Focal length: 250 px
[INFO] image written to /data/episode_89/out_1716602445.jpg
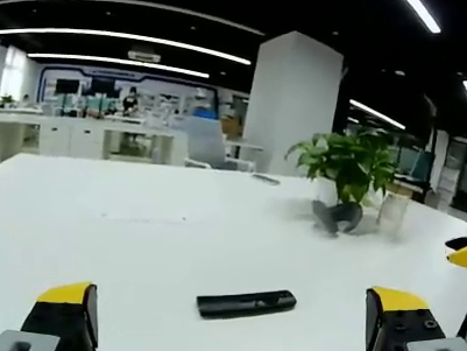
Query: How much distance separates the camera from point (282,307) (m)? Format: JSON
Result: {"result_m": 0.33}
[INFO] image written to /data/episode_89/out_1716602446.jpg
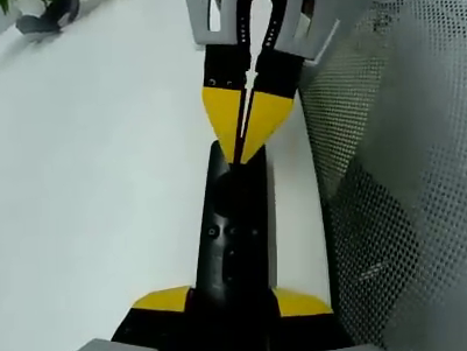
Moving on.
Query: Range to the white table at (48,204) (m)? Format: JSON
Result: {"result_m": 0.16}
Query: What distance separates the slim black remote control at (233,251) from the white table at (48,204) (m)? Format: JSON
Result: {"result_m": 0.16}
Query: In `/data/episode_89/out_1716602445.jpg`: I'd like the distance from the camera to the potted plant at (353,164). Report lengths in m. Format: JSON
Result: {"result_m": 0.68}
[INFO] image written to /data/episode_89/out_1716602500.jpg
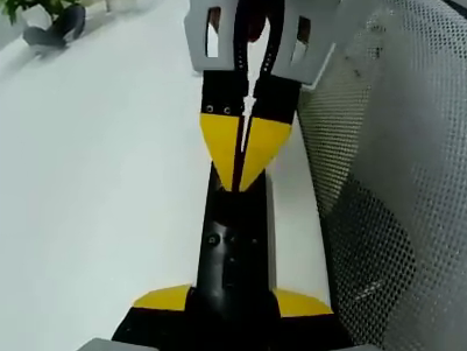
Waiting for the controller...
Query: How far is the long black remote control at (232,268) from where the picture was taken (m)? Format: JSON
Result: {"result_m": 0.12}
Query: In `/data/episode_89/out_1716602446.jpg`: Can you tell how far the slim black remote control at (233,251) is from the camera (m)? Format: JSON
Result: {"result_m": 0.12}
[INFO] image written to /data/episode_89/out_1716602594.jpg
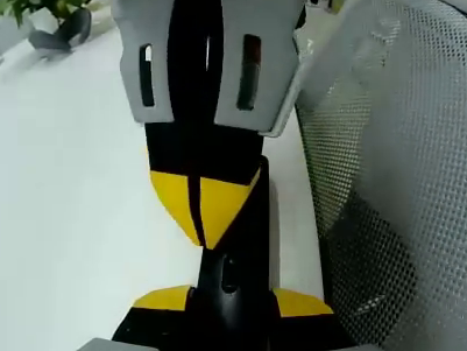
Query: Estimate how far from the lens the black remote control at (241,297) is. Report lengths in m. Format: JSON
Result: {"result_m": 0.11}
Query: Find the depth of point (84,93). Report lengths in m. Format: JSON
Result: {"result_m": 0.28}
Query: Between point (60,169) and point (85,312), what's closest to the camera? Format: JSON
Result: {"result": "point (85,312)"}
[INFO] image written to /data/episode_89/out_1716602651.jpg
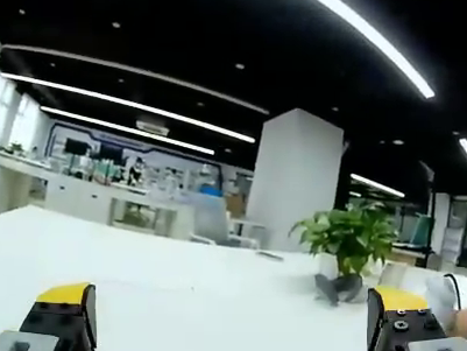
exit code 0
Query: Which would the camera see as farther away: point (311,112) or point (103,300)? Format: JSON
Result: {"result": "point (311,112)"}
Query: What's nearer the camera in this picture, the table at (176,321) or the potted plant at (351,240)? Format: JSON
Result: {"result": "table"}
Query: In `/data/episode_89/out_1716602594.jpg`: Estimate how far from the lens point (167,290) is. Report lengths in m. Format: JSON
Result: {"result_m": 0.10}
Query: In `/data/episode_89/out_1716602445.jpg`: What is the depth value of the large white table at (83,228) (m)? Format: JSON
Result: {"result_m": 0.44}
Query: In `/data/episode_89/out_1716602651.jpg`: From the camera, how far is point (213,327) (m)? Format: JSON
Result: {"result_m": 0.42}
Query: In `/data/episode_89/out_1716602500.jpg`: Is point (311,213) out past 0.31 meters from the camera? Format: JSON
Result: {"result": false}
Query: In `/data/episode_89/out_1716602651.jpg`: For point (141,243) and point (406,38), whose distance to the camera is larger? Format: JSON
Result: {"result": "point (406,38)"}
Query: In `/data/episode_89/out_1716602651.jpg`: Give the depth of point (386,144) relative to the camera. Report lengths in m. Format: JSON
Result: {"result_m": 3.19}
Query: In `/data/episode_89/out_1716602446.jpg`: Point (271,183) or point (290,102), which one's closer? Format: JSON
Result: {"result": "point (290,102)"}
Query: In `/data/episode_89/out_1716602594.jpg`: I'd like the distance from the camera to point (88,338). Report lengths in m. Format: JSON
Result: {"result_m": 0.11}
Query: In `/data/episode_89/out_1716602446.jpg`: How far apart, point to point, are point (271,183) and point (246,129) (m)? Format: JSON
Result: {"result_m": 0.05}
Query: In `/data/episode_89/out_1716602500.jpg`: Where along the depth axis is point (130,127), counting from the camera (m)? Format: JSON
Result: {"result_m": 0.22}
